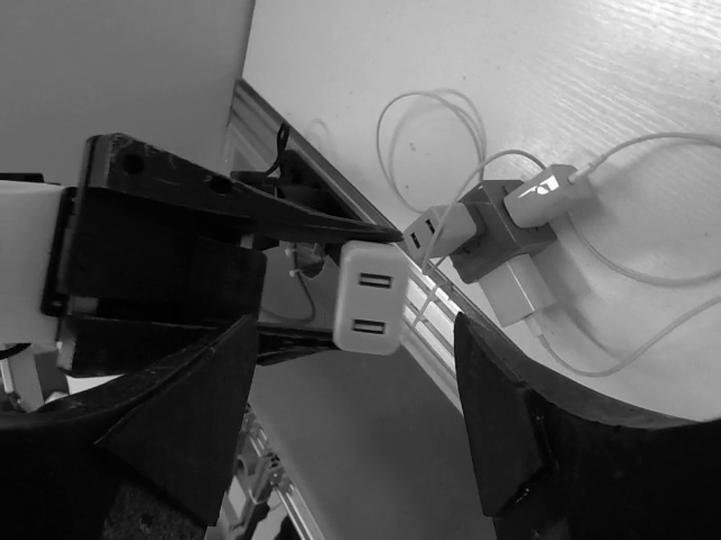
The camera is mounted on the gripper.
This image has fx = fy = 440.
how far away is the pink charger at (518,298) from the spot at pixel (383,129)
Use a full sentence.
The distance of the spot at pixel (383,129) from the pink charger at (518,298) is about 9.8 in.
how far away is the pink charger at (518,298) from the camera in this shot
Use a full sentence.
As far as I can tell, the pink charger at (518,298) is 12.6 in from the camera.
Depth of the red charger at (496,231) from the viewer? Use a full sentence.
The red charger at (496,231) lies at roughly 12.5 in from the camera.
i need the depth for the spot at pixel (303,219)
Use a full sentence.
Along the camera's viewing axis, the spot at pixel (303,219) is 7.3 in out.
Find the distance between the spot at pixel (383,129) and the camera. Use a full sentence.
The camera is separated from the spot at pixel (383,129) by 18.7 in.
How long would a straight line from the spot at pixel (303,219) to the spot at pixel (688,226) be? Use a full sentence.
From the spot at pixel (303,219) to the spot at pixel (688,226) it is 9.8 in.
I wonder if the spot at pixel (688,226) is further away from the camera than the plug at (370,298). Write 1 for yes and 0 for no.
1
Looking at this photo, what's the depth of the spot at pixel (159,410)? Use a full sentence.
In this image, the depth of the spot at pixel (159,410) is roughly 3.1 in.
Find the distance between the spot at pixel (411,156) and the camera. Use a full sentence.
The camera depth at the spot at pixel (411,156) is 17.7 in.
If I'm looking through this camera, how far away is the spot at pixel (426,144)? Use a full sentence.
The distance between the lens and the spot at pixel (426,144) is 17.0 in.
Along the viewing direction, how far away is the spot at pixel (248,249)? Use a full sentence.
From the lens, the spot at pixel (248,249) is about 8.9 in away.
